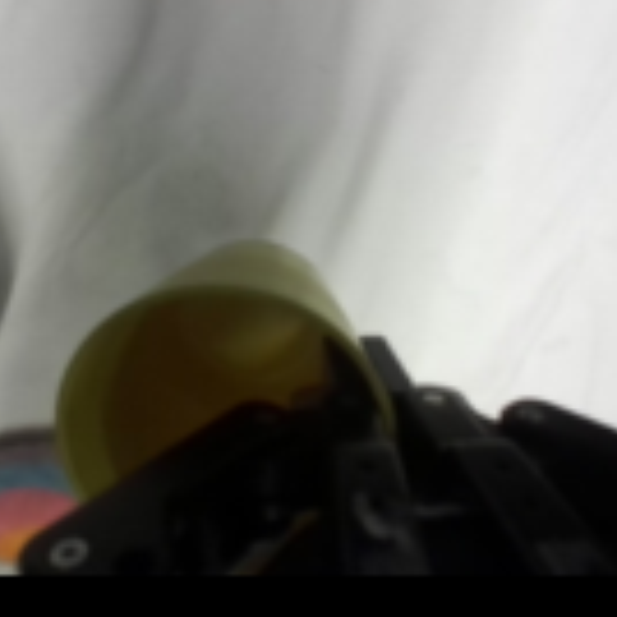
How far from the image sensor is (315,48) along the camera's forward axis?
30.1cm

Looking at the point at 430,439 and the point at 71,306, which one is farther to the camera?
the point at 71,306

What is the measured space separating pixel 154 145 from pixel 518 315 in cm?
26.2

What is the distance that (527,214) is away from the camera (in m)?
0.377

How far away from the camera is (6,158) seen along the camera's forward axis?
10.00 inches

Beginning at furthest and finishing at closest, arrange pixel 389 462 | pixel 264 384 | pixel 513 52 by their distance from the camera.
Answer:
pixel 513 52 > pixel 264 384 > pixel 389 462

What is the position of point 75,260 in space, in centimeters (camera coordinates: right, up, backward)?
(-11.8, 2.5, -27.5)

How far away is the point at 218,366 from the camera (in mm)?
197

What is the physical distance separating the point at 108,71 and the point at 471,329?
0.268 m

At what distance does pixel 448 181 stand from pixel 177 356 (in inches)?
9.08

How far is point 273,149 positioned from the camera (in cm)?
30.3

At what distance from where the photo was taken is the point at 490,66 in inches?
13.62

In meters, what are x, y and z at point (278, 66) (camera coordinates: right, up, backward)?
(-0.016, 0.131, -0.296)

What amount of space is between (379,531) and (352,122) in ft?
0.909

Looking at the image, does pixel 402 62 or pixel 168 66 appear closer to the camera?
pixel 168 66

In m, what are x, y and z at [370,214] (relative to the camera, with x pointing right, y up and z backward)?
(0.036, 0.056, -0.333)

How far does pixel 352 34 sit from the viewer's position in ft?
1.011

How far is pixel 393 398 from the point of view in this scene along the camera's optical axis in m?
0.124

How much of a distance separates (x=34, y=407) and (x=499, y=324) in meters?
0.292

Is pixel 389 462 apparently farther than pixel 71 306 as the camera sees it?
No

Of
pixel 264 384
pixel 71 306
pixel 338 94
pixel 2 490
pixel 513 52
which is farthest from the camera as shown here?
pixel 513 52

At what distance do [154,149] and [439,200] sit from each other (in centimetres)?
17.5

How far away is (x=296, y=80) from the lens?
301 millimetres
